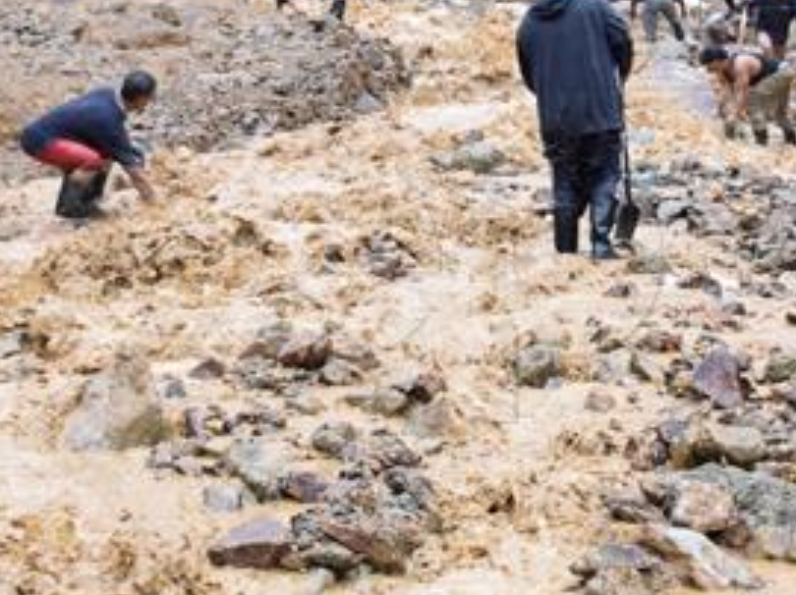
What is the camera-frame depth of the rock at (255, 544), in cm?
519.1
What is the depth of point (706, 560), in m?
5.105
